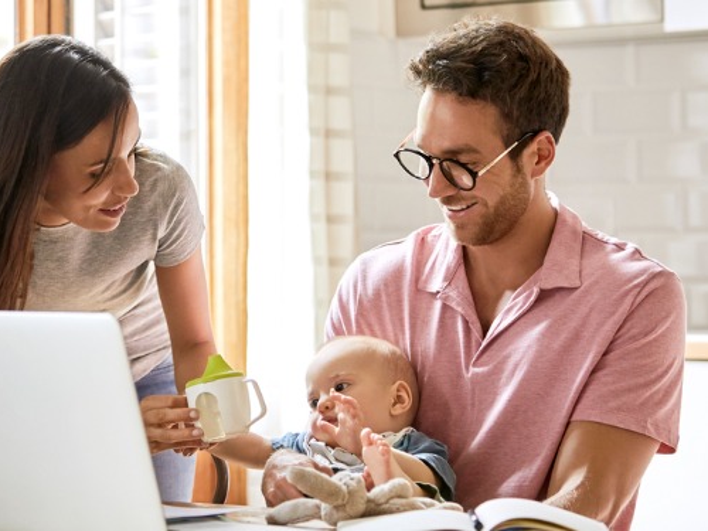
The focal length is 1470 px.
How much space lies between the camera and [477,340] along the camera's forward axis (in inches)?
78.2

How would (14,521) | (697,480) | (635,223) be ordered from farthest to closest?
(635,223) → (697,480) → (14,521)

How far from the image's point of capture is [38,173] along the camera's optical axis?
202 cm

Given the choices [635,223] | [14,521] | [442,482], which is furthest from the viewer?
[635,223]

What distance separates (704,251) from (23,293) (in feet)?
7.15

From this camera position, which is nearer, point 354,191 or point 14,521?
point 14,521

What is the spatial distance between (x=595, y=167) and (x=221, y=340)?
108 cm

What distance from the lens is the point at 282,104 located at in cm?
383

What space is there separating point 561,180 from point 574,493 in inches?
88.2

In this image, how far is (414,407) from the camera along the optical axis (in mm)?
2003

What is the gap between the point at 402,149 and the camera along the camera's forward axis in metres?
2.02

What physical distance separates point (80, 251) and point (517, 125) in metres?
0.76

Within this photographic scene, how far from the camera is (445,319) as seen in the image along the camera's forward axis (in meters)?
2.03

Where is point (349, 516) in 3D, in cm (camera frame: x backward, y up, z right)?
(-148, -25, -1)

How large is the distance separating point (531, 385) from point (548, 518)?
548 millimetres

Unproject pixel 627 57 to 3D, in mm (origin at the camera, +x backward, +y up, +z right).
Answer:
(-3883, 542, 712)

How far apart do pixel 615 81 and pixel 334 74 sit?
0.73 metres

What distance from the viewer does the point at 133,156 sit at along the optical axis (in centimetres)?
220

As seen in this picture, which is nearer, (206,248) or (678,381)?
(678,381)

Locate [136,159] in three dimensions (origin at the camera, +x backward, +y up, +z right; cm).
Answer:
(-231, 17, -34)

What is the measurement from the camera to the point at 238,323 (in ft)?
12.4

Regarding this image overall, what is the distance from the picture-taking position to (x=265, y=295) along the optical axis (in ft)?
12.6

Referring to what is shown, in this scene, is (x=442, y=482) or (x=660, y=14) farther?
(x=660, y=14)
